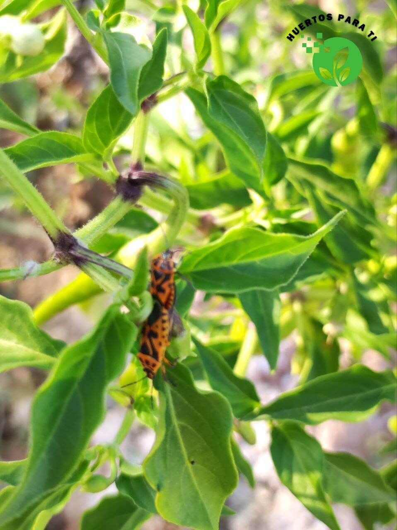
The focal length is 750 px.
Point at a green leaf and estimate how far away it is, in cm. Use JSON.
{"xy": [251, 259], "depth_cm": 12.0}
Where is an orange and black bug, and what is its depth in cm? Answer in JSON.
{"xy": [163, 280], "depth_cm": 11.7}
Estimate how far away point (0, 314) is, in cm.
12.2
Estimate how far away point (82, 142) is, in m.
0.126
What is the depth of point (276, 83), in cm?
16.9
